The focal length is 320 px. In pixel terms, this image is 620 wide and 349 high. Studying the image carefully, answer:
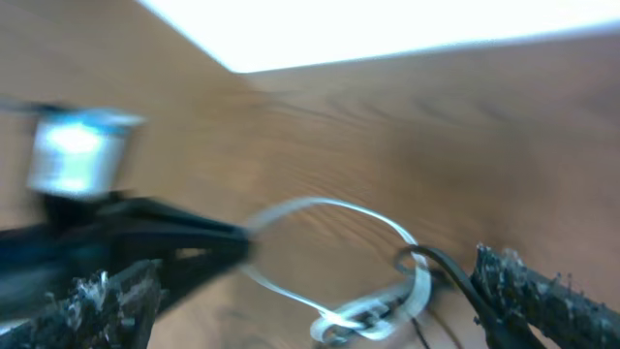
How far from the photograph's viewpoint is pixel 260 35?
764 millimetres

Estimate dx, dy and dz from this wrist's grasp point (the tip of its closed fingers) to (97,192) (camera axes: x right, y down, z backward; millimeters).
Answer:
(-113, -24, -73)

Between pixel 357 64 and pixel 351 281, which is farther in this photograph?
pixel 357 64

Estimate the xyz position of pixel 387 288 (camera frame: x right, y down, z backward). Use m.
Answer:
(0.102, 0.147, -0.400)

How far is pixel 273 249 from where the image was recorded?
1.866 ft

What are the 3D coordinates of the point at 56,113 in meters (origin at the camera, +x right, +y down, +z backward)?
(-0.132, -0.031, -0.164)

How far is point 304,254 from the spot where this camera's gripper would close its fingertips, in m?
0.43

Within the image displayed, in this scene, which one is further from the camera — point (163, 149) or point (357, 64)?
point (163, 149)

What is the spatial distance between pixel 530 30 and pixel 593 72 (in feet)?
0.30

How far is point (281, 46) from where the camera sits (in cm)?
75.9

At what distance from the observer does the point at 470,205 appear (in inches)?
14.90

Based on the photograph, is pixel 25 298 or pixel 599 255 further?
pixel 599 255

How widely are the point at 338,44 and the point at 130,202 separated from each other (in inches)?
21.55

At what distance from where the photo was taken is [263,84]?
2.955 feet

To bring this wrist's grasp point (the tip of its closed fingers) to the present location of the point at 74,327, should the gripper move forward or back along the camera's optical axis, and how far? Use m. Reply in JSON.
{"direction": "back", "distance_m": 0.032}

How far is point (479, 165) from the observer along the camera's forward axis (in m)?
0.39

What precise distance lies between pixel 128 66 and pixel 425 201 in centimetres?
84.7

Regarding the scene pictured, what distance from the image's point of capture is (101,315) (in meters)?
0.07

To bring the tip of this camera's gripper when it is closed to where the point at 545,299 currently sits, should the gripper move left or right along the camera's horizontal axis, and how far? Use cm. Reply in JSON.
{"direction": "right", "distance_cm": 5.3}

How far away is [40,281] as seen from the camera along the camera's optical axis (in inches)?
6.57

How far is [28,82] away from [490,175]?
3.249 feet

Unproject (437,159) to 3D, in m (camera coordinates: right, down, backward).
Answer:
(0.180, -0.019, -0.434)

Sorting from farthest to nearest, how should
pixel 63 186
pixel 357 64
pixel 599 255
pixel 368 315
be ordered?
pixel 357 64 > pixel 368 315 > pixel 599 255 > pixel 63 186

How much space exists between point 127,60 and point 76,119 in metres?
0.83

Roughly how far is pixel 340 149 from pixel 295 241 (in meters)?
0.18

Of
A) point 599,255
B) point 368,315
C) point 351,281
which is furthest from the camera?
point 351,281

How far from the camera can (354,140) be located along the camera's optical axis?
22.04 inches
